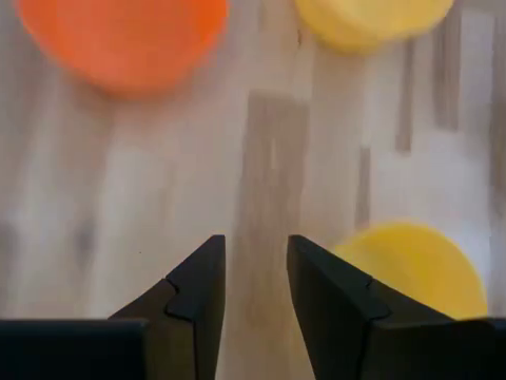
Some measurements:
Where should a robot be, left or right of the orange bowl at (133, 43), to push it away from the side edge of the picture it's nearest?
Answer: left
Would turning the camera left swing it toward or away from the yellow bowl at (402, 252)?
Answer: away from
